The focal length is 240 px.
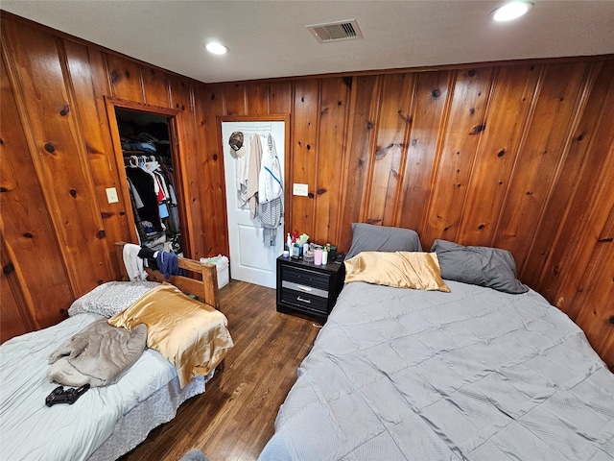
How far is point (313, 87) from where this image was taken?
2.30 meters

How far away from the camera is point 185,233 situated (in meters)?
2.75

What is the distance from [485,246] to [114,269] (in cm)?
323

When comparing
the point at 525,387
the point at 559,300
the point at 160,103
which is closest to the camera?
the point at 525,387

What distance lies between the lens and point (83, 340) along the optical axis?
1.38 meters

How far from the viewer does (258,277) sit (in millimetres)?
3090

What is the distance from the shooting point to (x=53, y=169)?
5.19 ft

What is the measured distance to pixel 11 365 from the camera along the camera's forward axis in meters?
1.26

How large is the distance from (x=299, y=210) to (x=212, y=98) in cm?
157

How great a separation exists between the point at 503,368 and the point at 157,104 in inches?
124

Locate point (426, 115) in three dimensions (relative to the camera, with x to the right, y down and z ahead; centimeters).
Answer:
(102, -98, 206)

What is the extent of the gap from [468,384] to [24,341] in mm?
2409

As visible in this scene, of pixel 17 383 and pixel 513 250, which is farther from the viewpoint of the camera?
pixel 513 250

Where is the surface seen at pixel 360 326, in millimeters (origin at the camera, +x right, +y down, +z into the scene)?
(312, 560, 1409)

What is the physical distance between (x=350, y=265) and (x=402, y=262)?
43cm

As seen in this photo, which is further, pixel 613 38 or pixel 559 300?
pixel 559 300

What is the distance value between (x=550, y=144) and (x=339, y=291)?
2.10m

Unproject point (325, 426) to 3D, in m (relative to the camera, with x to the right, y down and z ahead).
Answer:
(0.07, 0.72, 0.88)

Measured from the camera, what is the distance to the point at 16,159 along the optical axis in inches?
56.4

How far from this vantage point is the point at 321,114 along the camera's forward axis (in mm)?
2338

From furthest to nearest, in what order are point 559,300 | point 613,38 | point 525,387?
point 559,300 → point 613,38 → point 525,387

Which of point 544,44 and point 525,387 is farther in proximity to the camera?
point 544,44

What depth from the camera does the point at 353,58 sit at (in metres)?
1.79
